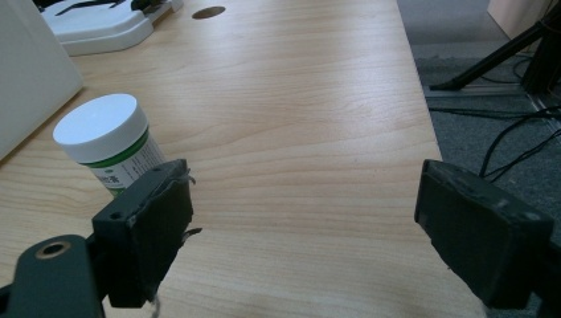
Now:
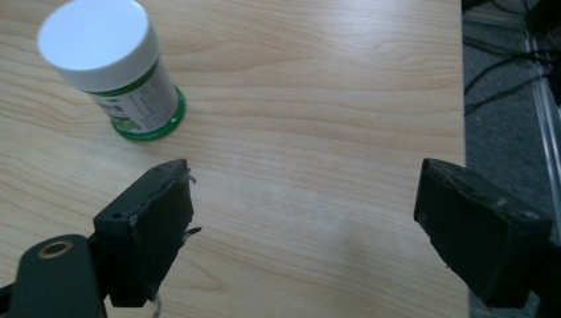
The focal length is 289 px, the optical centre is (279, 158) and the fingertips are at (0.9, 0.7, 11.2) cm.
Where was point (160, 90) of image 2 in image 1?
[151, 161]
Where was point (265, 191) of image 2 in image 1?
[248, 240]
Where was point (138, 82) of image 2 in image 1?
[129, 151]
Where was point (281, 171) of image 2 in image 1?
[263, 220]
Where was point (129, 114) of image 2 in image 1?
[123, 184]
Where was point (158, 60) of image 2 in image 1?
[147, 133]
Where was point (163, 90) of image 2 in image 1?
[154, 161]
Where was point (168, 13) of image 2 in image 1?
[169, 114]
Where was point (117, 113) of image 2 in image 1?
[113, 184]
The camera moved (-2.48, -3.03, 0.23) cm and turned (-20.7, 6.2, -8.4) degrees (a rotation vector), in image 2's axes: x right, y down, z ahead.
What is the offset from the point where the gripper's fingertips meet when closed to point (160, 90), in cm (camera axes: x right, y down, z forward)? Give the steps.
Match in image 1: (151, 161)
Lens distortion: small
Without the rotation = (151, 161) rotated by (20.7, -6.2, 8.4) degrees = (108, 24)
Parallax in y = 24 - 90 = -66 px
Pixels from centre = 24 - 158 = -134 px
Depth = (focal length × move down - pixels from centre × move ahead) / parallax = (289 × (-3.03) - (-134) × 0.23) / (-66) = (-875.67 - (-30.82)) / (-66) = -844.85 / (-66) = 12.8 cm
Right of the camera = (x - centre x) × depth / focal length = (160 - 279) × 12.8 / 289 = -5.3 cm
Down from the camera = (y - centre y) × depth / focal length = (90 - 158) × 12.8 / 289 = -3.0 cm
From the fingertips = (right, down, depth) - fingertips = (-5.3, -3.0, 12.8) - (0.9, 0.7, 11.2) = (-6.2, -3.7, 1.6) cm
Between the fingers? no
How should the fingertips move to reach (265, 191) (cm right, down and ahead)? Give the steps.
Match in image 1: (248, 240)
Lens distortion: small
Without the rotation = (248, 240) rotated by (20.7, -6.2, 8.4) degrees = (213, 127)
Parallax in y = 127 - 191 = -64 px
Pixels from centre = 127 - 158 = -31 px
Depth = (focal length × move down - pixels from centre × move ahead) / parallax = (289 × (-3.03) - (-31) × 0.23) / (-64) = (-875.67 - (-7.13)) / (-64) = -868.54 / (-64) = 13.6 cm
Right of the camera = (x - centre x) × depth / focal length = (265 - 279) × 13.6 / 289 = -0.7 cm
Down from the camera = (y - centre y) × depth / focal length = (191 - 158) × 13.6 / 289 = 1.6 cm
From the fingertips = (right, down, depth) - fingertips = (-0.7, 1.6, 13.6) - (0.9, 0.7, 11.2) = (-1.6, 0.9, 2.4) cm
Between the fingers? no
